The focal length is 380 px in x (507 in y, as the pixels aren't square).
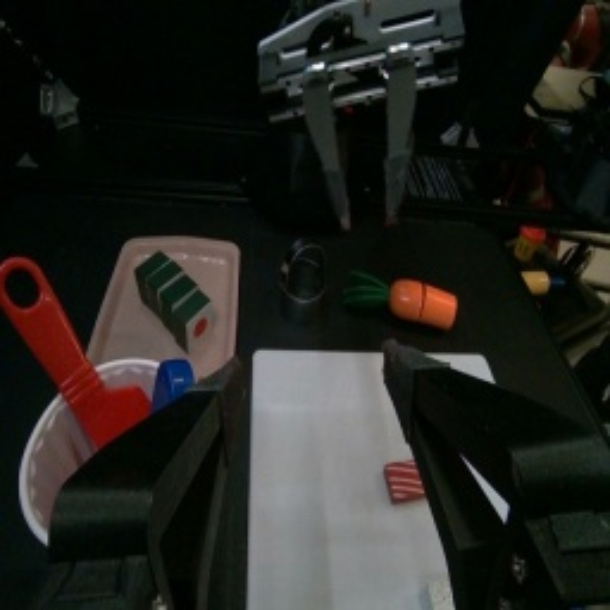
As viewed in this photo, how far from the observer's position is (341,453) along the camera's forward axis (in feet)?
1.15

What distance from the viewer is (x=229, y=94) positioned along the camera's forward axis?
2.127 ft

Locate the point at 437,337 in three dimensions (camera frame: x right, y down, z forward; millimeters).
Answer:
(159, 27, 452)

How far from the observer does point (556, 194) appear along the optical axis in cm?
66.3

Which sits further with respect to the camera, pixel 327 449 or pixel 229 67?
pixel 229 67

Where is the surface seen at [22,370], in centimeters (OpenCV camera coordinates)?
(-27.9, 4.6, 36.3)

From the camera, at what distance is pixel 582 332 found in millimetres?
754

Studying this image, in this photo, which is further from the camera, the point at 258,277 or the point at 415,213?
the point at 415,213

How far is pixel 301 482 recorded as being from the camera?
332 mm

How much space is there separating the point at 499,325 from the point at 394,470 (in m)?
0.24

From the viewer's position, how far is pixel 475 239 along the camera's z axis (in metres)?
0.57

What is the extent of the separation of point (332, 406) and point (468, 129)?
0.56 meters

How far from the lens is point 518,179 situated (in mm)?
754

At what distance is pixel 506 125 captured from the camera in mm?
705

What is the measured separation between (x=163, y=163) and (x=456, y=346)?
18.85 inches

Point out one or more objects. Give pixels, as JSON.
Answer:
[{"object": "tray", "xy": [170, 246]}]

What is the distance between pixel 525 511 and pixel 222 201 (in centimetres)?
53.0
